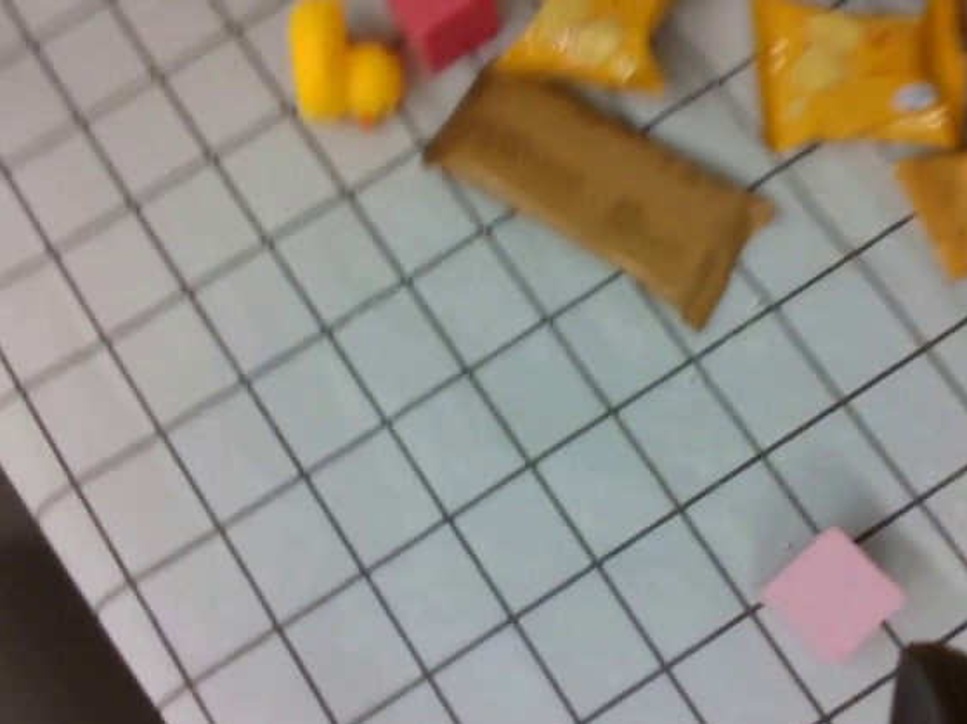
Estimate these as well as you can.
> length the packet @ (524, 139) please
135 mm
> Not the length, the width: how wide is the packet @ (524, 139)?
54 mm
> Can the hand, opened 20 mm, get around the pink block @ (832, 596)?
No
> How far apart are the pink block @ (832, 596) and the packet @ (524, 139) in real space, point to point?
224 mm
